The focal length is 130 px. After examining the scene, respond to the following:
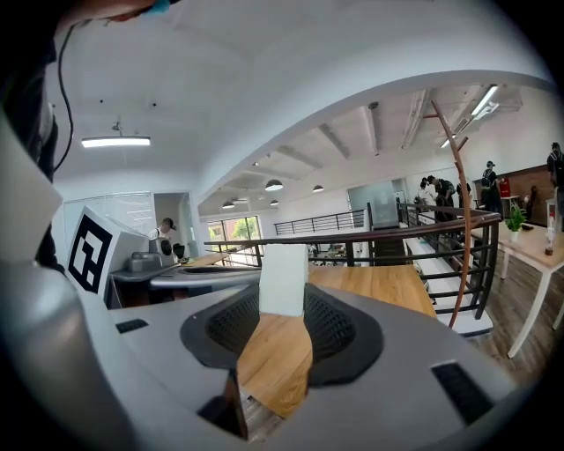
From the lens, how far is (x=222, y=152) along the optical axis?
81.07 inches

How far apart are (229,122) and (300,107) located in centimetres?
146.0

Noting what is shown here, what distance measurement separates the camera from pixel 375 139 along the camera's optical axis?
3.55 metres

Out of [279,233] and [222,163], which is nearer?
[222,163]

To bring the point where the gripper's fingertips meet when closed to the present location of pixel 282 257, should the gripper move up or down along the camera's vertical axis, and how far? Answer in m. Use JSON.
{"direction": "up", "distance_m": 0.024}

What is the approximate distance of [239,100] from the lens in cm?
166.6

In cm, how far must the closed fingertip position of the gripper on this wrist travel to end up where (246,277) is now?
2.5

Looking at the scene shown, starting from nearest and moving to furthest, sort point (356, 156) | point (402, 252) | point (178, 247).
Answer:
point (178, 247), point (402, 252), point (356, 156)

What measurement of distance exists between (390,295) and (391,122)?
472.6cm

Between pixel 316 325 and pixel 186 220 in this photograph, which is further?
pixel 186 220

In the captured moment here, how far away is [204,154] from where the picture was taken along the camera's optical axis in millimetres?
2592

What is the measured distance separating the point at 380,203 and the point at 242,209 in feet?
20.22

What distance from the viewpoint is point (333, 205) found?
5974 mm

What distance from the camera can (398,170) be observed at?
4086 millimetres

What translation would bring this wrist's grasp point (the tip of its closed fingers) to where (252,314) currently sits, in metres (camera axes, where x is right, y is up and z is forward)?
(-0.017, -0.019, -0.017)

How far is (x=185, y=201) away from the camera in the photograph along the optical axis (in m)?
2.92

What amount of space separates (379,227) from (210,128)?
657.8 centimetres

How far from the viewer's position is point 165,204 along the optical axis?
2.54m

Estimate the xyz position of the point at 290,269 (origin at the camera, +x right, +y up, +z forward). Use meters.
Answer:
(0.006, -0.038, 0.100)

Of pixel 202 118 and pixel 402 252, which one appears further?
pixel 402 252

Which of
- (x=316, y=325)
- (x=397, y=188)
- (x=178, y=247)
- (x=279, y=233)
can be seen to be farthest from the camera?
(x=279, y=233)

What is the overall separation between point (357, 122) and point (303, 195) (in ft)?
13.06

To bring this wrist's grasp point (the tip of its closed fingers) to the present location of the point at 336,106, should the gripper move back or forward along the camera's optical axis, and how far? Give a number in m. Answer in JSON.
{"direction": "forward", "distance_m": 0.781}

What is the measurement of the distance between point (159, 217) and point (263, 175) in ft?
13.10

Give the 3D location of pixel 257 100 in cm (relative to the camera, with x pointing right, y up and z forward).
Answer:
(-34.3, 164.6, 143.2)

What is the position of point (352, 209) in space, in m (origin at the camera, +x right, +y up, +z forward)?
(3.087, 0.553, 5.558)

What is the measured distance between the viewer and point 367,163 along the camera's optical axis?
4764 millimetres
